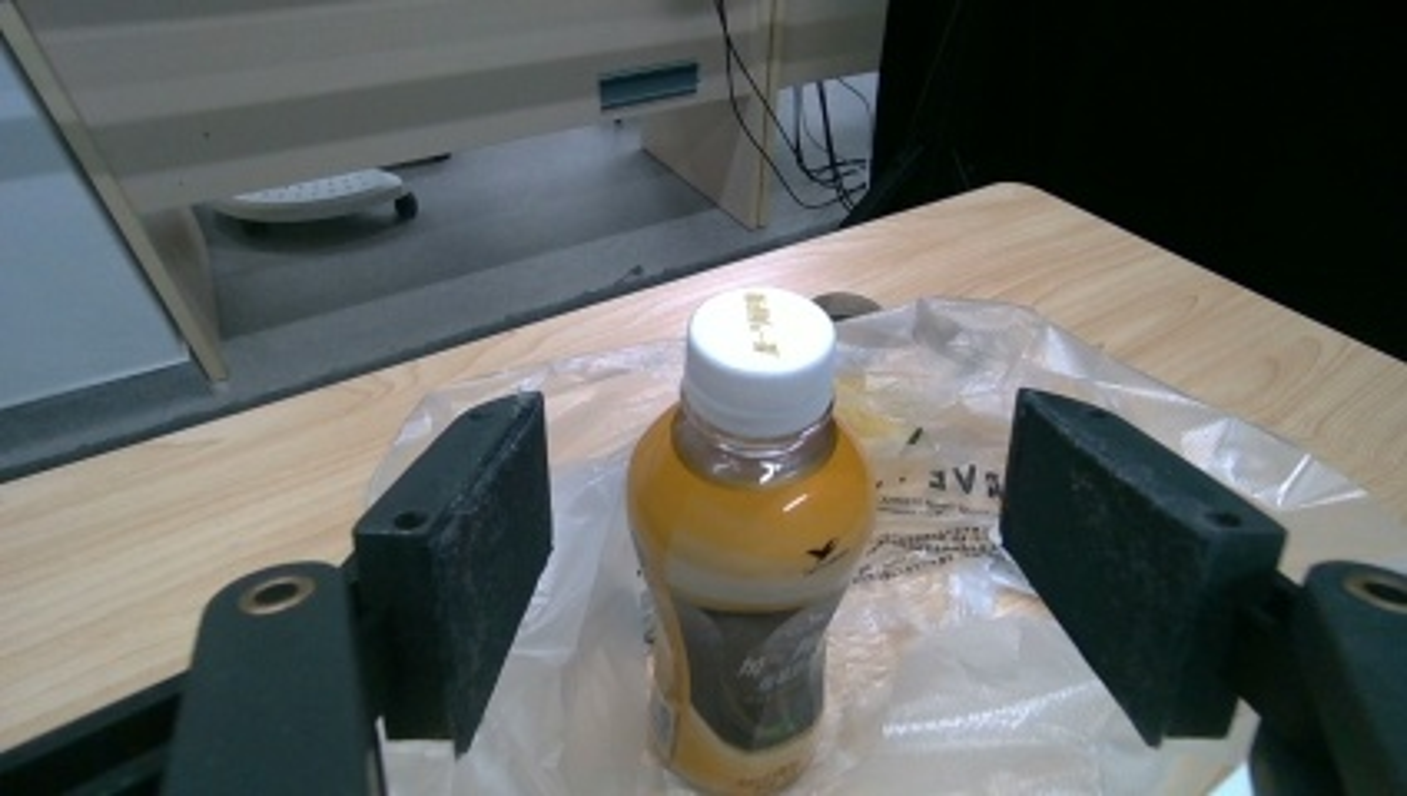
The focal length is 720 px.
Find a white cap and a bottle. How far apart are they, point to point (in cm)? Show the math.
White cap: pixel (758, 356), depth ≈ 13.5 cm
Bottle: pixel (748, 492), depth ≈ 14.8 cm
Difference in the image plane ≈ 2.7 cm
Depth difference = 14.8 - 13.5 = 1.3 cm
Total distance = sqrt(difference in the image plane^2 + depth difference^2) = sqrt(2.7^2 + 1.3^2) = 3.0 cm
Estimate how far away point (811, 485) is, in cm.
15.1
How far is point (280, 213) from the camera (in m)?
1.625
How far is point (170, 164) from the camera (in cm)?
110.4
